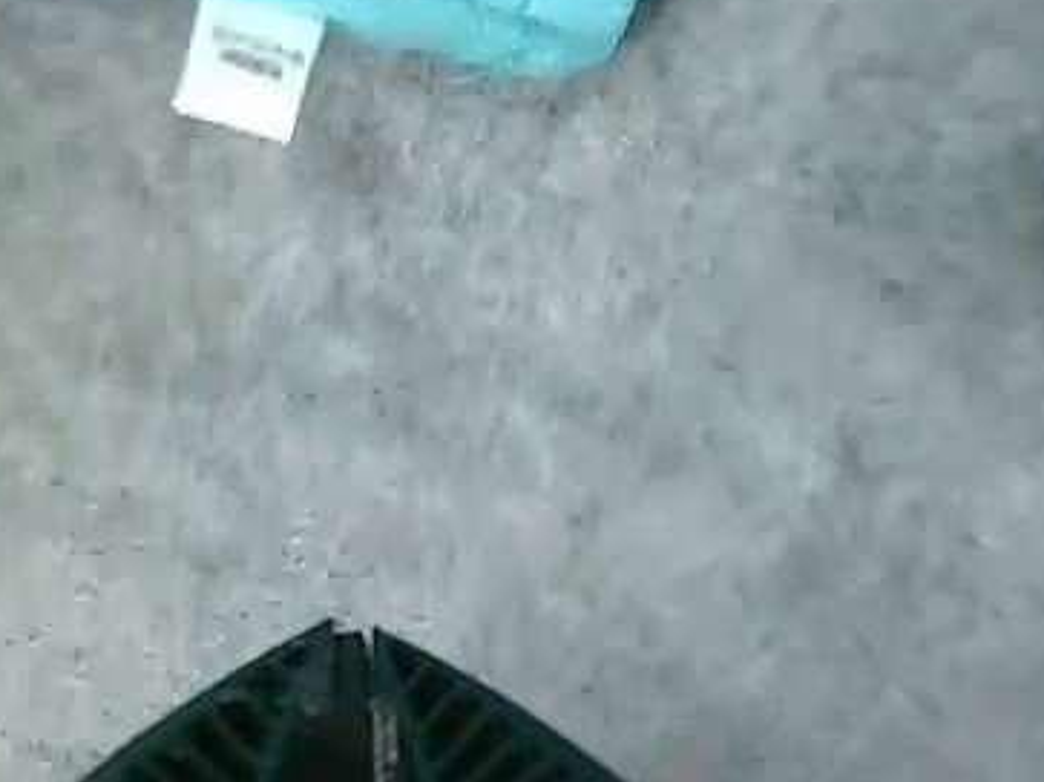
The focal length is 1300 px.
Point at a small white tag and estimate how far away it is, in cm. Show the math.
Location: (251, 50)
Opposite edges: (187, 48), (306, 82)
Span in pixels = √((306 − 187)² + (82 − 48)²) = 124 px
Real span ≈ 1.6 cm
Distance from the camera = focal length × real span ÷ span in pixels = 1300 × 1.6 ÷ 124 = 16.8 cm
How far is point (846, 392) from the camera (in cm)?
18.9
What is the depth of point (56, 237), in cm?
18.7
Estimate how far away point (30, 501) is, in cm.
21.1
